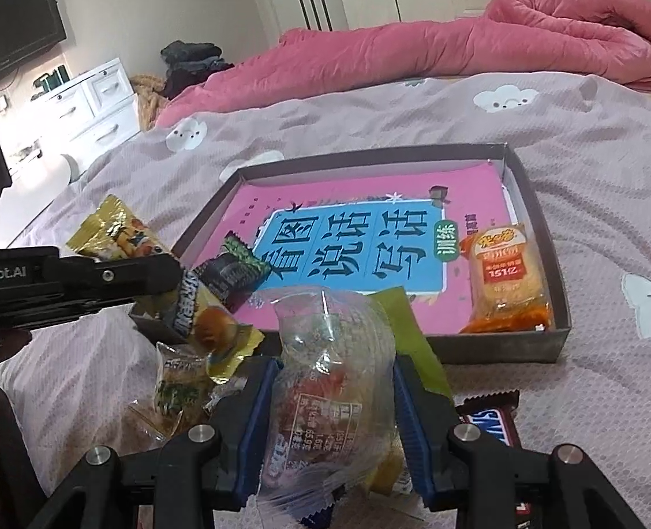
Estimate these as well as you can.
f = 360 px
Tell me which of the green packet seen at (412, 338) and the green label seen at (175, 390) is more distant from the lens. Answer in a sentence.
Given the green packet seen at (412, 338) and the green label seen at (175, 390), the farther one from the lens is the green label.
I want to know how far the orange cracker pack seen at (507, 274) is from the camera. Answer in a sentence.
From the viewpoint of this photo, the orange cracker pack seen at (507, 274) is 7.1 in away.
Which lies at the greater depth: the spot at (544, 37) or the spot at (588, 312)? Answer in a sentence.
Of the two, the spot at (544, 37) and the spot at (588, 312), the farther is the spot at (544, 37).
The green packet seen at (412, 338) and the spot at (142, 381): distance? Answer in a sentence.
The green packet seen at (412, 338) and the spot at (142, 381) sit about 7.5 in from each other.
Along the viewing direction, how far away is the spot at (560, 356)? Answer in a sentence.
Along the camera's viewing axis, the spot at (560, 356) is 6.4 in out.
